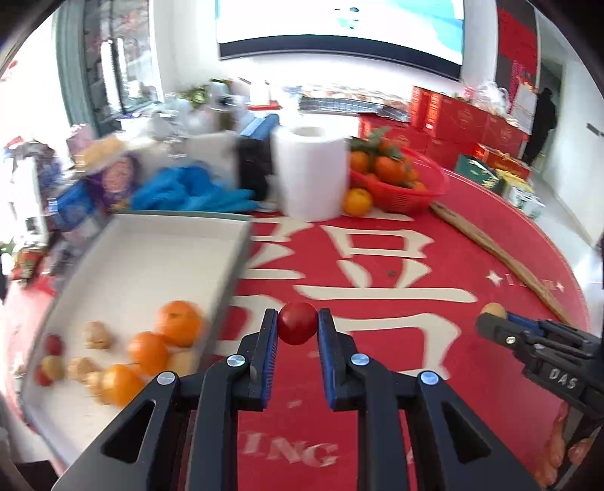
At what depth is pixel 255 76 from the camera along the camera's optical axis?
4.476ft

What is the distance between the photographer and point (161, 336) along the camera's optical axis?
14.2 centimetres

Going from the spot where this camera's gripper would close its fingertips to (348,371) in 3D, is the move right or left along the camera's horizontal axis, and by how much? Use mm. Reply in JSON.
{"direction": "right", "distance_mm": 19}

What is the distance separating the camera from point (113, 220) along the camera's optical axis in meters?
0.23

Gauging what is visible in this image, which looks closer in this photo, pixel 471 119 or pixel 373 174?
pixel 373 174

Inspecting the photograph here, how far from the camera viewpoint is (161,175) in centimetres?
24.5

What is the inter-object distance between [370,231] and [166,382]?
243mm

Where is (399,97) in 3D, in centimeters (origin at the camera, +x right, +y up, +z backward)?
(76.5, 118.2, -128.3)

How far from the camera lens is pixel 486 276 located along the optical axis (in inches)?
8.02

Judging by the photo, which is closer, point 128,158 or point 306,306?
point 306,306

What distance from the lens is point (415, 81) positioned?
1231mm

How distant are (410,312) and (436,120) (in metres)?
1.36

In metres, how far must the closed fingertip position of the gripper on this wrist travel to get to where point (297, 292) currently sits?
0.07

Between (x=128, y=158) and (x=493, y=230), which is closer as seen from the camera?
(x=128, y=158)

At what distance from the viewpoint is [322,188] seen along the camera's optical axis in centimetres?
23.9

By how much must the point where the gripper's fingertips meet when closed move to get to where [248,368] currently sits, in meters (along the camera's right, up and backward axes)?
(-0.017, -0.005, 0.055)

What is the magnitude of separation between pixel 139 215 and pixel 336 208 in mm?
243

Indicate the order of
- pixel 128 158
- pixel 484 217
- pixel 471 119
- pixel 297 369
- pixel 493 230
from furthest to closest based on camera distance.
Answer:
pixel 471 119 > pixel 484 217 > pixel 493 230 > pixel 128 158 > pixel 297 369

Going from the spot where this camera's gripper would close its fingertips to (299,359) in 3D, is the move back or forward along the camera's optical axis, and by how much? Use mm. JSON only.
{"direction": "forward", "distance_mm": 30}

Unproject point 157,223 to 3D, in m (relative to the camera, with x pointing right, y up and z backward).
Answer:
(-0.167, 0.041, -0.241)

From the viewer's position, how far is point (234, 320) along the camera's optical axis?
18.2 cm

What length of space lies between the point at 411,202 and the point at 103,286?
375 mm

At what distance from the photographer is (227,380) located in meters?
0.07

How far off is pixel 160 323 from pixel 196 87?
2.02 meters

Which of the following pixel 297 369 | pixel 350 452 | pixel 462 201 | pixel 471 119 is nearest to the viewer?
pixel 350 452

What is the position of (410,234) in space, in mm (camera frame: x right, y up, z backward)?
(136, 28, -251)

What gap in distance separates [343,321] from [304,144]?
0.532 feet
